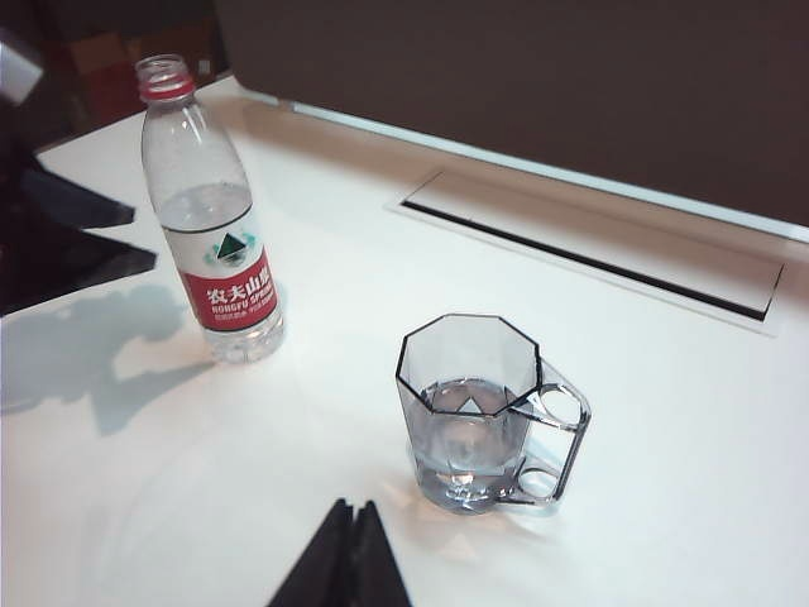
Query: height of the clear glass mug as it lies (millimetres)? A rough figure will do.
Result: 102 mm
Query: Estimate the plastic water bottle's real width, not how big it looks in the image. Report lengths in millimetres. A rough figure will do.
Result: 61 mm
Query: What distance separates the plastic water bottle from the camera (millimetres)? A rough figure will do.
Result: 373 mm
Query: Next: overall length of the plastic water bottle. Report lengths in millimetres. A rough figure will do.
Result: 228 mm
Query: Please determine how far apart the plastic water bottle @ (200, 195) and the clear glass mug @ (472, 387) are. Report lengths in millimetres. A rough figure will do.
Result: 216 mm
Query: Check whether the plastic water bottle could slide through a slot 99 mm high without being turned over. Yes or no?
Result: no
